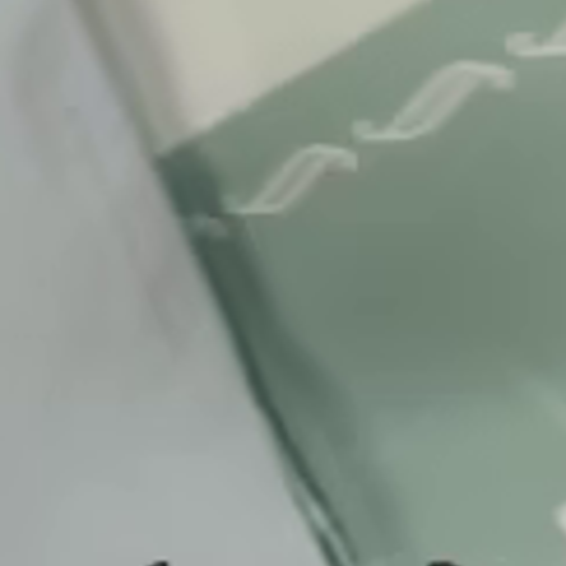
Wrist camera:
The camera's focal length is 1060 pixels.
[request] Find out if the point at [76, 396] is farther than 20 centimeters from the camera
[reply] Yes
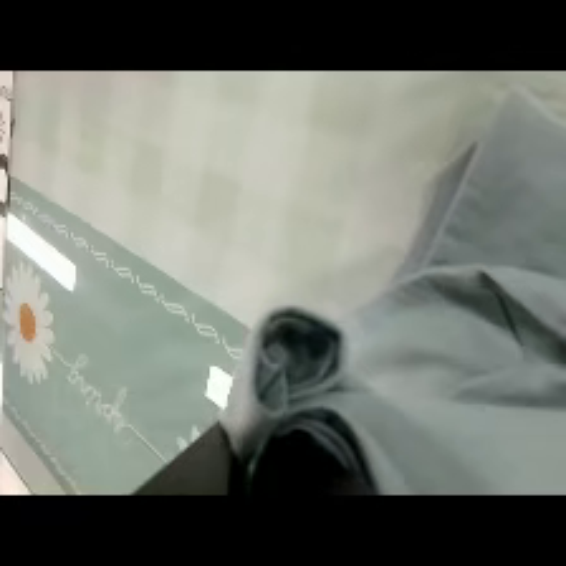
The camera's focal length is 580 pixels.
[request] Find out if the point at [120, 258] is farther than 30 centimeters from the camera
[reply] Yes
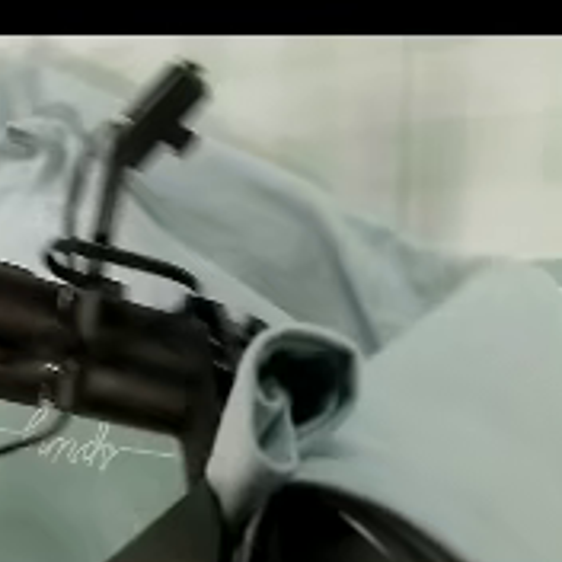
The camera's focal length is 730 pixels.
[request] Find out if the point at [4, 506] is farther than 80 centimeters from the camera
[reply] No
